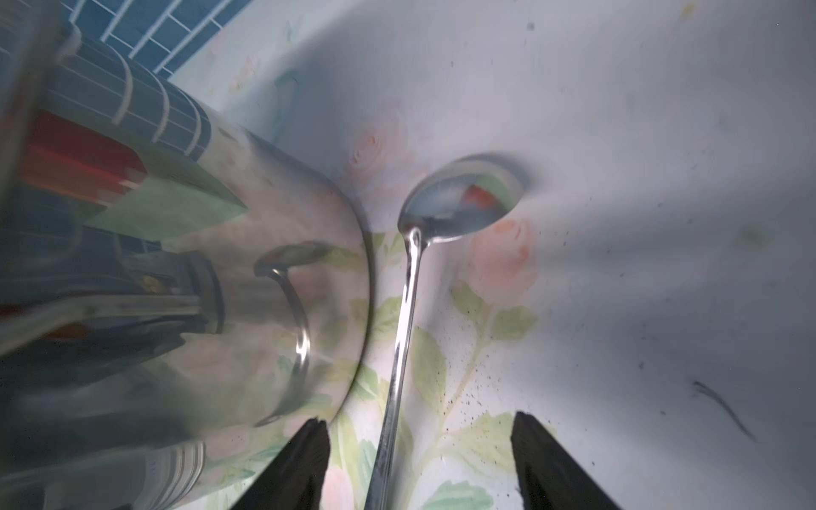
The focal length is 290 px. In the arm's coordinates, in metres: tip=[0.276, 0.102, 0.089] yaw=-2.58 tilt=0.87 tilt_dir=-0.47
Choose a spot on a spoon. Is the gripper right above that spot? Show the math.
Spoon: at (440, 209)
Going straight down, the gripper lands at: (488, 394)
Gap right in the picture ≈ -0.011 m
Gap up in the picture ≈ 0.093 m
Picture right, in the arm's axes = (cos(yaw), sin(yaw)) = (cos(-2.58), sin(-2.58)) = (-0.846, -0.533)
Picture up, in the arm's axes = (-sin(yaw), cos(yaw)) = (0.533, -0.846)
Move = gap right * picture right + gap up * picture up = -0.011 * (-0.846, -0.533) + 0.093 * (0.533, -0.846) = (0.059, -0.073) m
New position = tip + move = (0.276, 0.102) + (0.059, -0.073) = (0.335, 0.029) m
Length of the move = sqrt(0.059^2 + (-0.073)^2) = 0.094 m
Lined up (within 0.02 m)? 0.094 >= 0.02, so no
